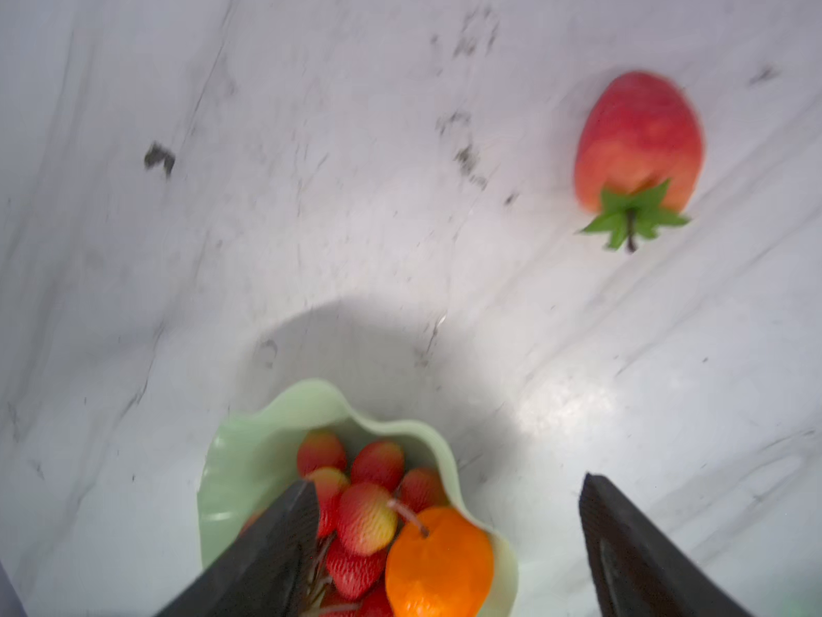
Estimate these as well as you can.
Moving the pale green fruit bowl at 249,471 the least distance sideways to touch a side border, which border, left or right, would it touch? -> left
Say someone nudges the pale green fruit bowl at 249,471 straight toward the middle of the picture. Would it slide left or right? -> right
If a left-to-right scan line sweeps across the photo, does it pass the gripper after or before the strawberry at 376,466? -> after
